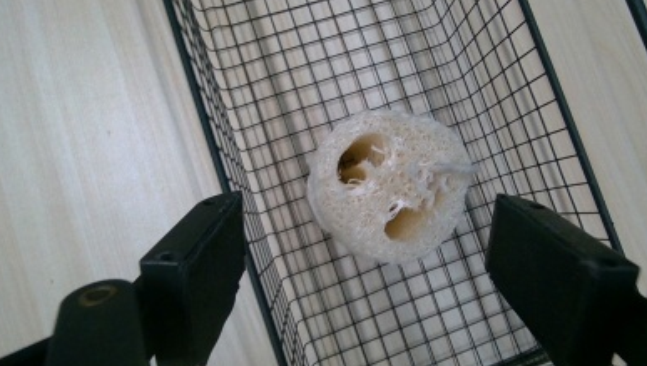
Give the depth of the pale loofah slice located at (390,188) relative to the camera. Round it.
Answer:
Its depth is about 14 cm.
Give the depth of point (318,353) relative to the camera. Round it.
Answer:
Its depth is about 21 cm.
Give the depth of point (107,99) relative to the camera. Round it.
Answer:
Its depth is about 22 cm.
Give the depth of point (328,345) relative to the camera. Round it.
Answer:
Its depth is about 21 cm.
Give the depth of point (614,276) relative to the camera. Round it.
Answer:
Its depth is about 6 cm.
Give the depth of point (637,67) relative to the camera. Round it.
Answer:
Its depth is about 24 cm.
